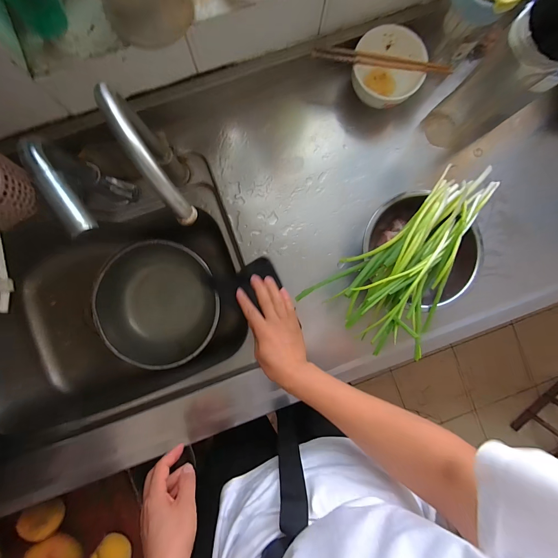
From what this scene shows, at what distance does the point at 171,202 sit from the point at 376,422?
323 mm

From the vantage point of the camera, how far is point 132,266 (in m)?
0.629

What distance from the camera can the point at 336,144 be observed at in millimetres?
515

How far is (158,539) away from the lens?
12.76 inches

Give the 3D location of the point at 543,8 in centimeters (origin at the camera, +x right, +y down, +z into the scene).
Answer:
(26.2, -26.7, 29.0)

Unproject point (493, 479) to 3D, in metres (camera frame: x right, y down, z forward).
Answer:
(0.143, 0.134, 0.195)

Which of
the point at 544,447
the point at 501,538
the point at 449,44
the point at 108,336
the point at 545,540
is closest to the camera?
the point at 545,540

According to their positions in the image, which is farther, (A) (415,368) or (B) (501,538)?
(A) (415,368)

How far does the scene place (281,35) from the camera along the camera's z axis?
437mm

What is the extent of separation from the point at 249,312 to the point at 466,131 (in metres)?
0.496

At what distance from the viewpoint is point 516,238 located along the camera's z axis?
0.528 metres

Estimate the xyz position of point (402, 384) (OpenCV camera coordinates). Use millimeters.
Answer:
(541, 464, 1287)

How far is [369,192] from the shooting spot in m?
0.501

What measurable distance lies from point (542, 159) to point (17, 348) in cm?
107.8

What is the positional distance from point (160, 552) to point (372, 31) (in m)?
0.763

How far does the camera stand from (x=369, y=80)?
0.508 metres

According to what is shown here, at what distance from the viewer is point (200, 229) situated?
0.664 m

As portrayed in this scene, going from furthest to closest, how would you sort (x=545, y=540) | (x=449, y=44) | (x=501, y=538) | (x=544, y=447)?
(x=544, y=447)
(x=449, y=44)
(x=501, y=538)
(x=545, y=540)

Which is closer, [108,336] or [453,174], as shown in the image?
[453,174]

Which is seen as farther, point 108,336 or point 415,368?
point 415,368

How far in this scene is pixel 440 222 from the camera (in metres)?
0.443

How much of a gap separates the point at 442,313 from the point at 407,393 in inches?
35.23

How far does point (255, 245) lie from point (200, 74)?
0.908ft
